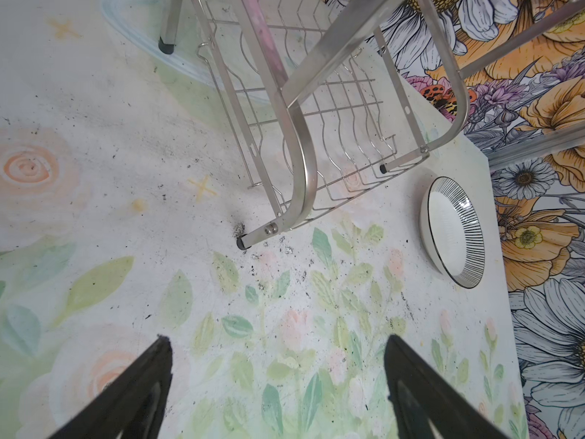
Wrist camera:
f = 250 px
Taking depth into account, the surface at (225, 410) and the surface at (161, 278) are 13 cm apart.
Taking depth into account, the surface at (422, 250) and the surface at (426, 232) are 5 cm apart.
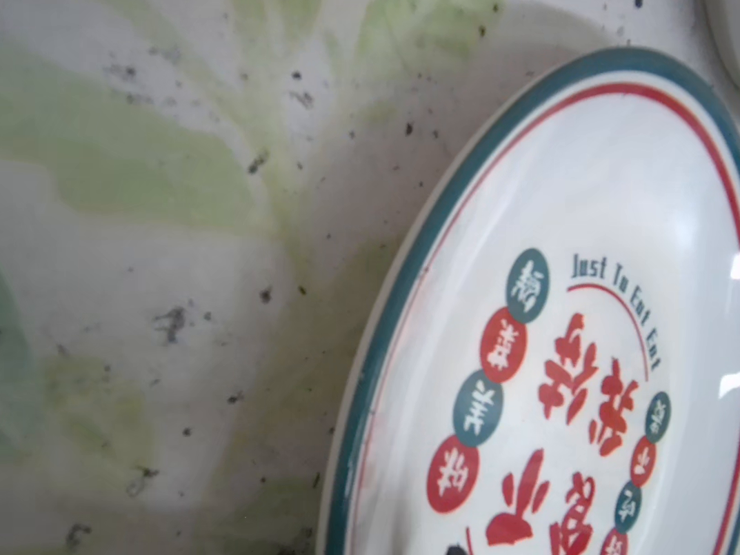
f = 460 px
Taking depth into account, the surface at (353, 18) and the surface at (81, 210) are 6 cm apart.
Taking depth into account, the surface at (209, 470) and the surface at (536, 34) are 13 cm apart.
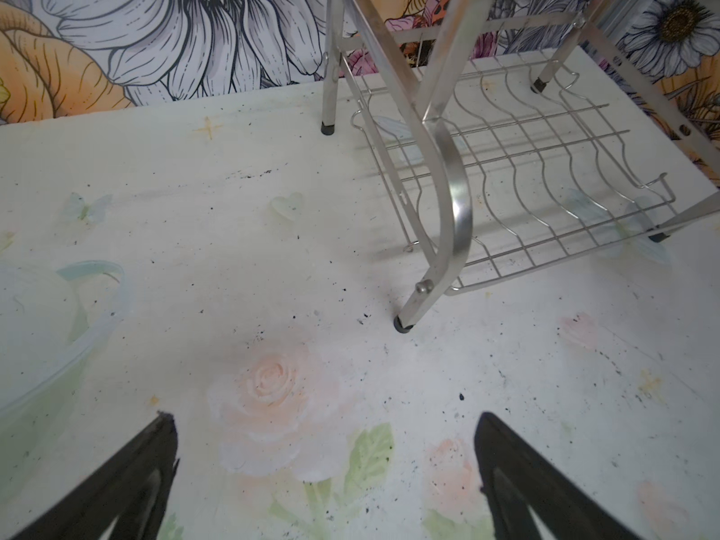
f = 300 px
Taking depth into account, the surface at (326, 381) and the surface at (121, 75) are 37 cm apart.
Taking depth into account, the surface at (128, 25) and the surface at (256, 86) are 14 cm apart.
